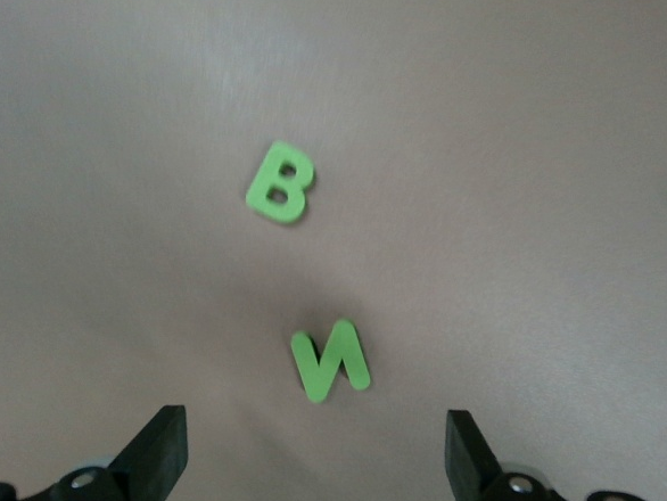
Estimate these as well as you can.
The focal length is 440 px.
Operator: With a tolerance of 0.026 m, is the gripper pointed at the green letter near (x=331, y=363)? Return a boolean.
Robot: true
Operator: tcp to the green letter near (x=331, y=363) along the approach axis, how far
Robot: 0.034 m along the approach axis.
